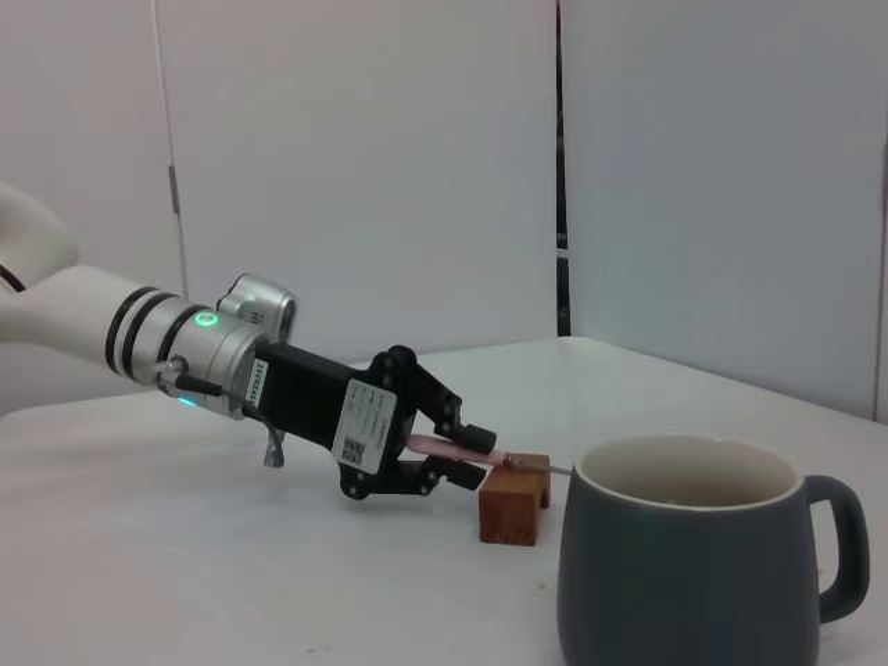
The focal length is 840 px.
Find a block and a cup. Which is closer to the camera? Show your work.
Block: pixel (514, 496), depth ≈ 43.6 cm
Cup: pixel (688, 569), depth ≈ 27.0 cm
Compare the depths: 27.0 < 43.6
Closer: cup
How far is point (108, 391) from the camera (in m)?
0.81
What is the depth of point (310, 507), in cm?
50.5
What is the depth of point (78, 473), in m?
0.58
